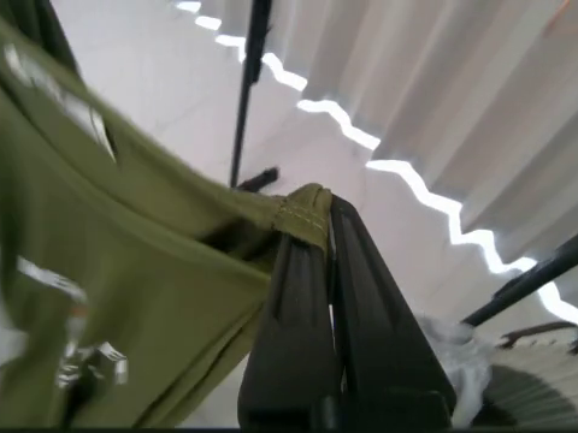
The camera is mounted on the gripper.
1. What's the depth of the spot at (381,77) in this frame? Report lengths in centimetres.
Roughly 138.7 centimetres
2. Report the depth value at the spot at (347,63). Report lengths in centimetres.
Roughly 148.0 centimetres
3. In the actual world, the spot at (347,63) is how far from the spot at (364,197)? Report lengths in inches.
Roughly 20.7 inches
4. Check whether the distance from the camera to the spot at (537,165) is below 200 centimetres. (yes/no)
Yes
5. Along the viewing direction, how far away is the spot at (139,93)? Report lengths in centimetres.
Roughly 149.4 centimetres
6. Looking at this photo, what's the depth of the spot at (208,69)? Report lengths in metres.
Roughly 1.663 metres
